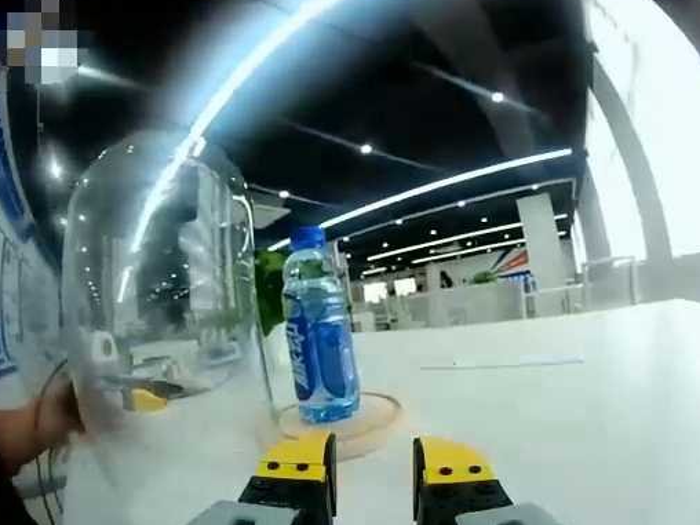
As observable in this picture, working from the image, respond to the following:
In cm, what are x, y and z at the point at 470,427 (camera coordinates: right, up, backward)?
(11.1, -15.3, -22.3)

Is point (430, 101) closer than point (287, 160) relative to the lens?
Yes

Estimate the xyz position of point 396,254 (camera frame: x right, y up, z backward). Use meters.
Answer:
(0.847, 0.157, -5.335)

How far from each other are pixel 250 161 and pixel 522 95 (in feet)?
10.670

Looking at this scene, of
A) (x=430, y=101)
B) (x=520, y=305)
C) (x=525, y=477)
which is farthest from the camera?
(x=430, y=101)

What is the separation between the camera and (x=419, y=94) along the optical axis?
2.566 m

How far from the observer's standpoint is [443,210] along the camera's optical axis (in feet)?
17.180

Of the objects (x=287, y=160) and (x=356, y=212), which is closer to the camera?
(x=287, y=160)

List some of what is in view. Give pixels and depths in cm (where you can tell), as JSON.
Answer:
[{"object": "blue Mizone bottle", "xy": [320, 330], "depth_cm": 28.3}, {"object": "clear glass dome cover", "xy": [159, 261]}]

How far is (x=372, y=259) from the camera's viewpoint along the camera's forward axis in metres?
5.395

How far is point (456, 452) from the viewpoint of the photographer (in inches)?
3.02

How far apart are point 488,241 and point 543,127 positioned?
2596 mm

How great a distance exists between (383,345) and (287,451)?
0.835 metres

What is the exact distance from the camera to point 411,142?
3.328 metres

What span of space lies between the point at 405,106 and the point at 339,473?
10.499 feet

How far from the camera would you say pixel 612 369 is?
24.0cm

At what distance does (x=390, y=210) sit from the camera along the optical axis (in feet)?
16.263

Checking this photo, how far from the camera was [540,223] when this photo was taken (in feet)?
14.642
